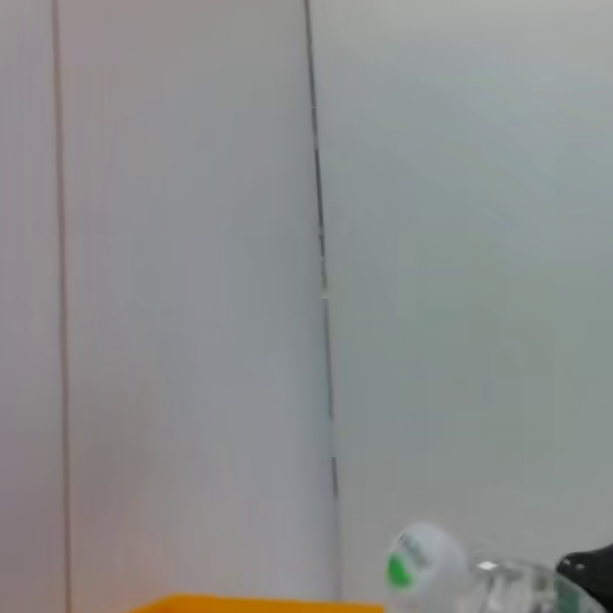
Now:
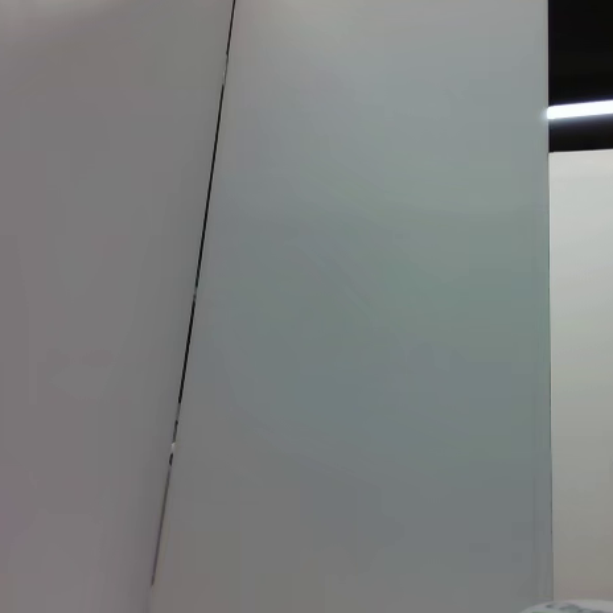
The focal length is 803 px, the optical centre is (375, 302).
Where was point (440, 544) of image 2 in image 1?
[580, 334]
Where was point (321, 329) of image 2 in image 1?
[437, 150]
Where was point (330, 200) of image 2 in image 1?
[425, 16]
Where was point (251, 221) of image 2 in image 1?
[351, 54]
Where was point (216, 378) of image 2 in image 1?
[346, 214]
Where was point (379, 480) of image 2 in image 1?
[514, 284]
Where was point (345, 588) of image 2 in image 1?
[496, 383]
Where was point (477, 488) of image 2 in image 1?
[610, 277]
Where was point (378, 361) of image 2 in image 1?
[497, 172]
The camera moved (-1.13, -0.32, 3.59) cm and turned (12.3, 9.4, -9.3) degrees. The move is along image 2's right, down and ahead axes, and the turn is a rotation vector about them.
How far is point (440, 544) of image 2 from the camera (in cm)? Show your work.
In image 1: (580, 334)
Lens distortion: small
Without the rotation = (580, 334) rotated by (-12.3, -9.4, 9.3) degrees = (427, 530)
Disparity in y = 530 - 544 = -14 px
Pixels from centre = 530 - 302 = 228 px
Depth = (focal length · move down - pixels from centre · move ahead) / disparity = (803 · (-0.32) - 228 · 3.59) / (-14) = (-256.96 - 818.52) / (-14) = -1075.48 / (-14) = 76.8 cm
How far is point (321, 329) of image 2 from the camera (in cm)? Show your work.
In image 1: (437, 150)
Lens distortion: small
Without the rotation = (437, 150) rotated by (-12.3, -9.4, 9.3) degrees = (315, 325)
Disparity in x = 315 - 321 = -6 px, too small to triangulate
Depth ≈ 85.7 cm
